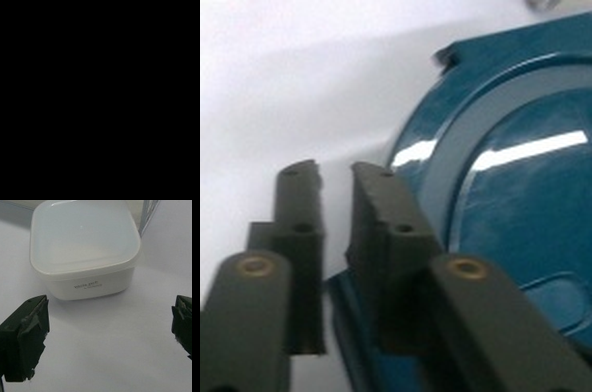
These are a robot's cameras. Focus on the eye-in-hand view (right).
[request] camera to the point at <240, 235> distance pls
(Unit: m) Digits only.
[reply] 0.165
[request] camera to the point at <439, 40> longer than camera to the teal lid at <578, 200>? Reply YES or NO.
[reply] YES
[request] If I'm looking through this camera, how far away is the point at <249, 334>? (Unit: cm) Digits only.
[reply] 5.8
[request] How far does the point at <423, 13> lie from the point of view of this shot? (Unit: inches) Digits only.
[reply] 8.5
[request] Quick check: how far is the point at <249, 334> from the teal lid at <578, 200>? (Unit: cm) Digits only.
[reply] 10.1
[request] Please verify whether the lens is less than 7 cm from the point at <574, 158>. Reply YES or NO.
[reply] NO
